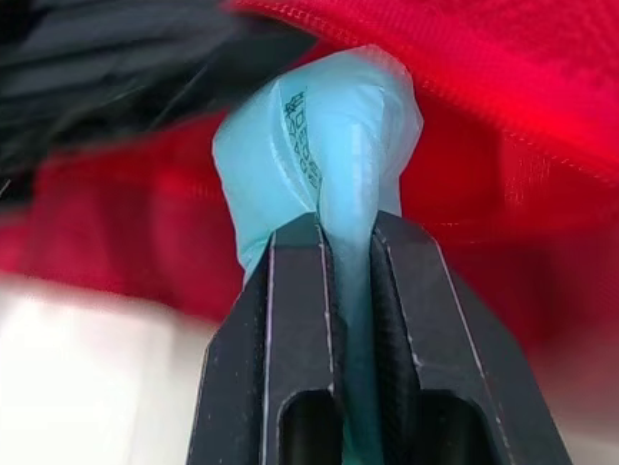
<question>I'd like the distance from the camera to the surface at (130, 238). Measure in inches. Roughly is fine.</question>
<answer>Approximately 6in.</answer>
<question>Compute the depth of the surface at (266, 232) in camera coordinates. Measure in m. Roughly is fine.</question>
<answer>Approximately 0.10m.</answer>
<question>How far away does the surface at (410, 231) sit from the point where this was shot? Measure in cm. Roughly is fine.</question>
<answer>Approximately 8cm.</answer>
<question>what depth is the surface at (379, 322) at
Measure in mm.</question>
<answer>Approximately 73mm.</answer>
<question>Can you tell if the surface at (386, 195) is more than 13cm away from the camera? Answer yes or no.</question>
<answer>No.</answer>
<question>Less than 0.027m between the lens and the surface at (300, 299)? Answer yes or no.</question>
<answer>No.</answer>
